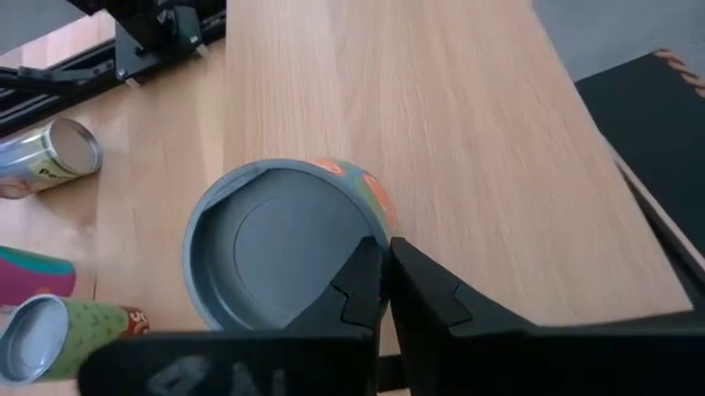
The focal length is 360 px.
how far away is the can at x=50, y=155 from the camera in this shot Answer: 38.3 centimetres.
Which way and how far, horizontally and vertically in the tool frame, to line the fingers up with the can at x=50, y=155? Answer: 33.5 centimetres left / 3.8 centimetres down.
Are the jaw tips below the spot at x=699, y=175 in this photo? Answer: Yes.
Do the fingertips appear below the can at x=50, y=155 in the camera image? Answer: Yes.
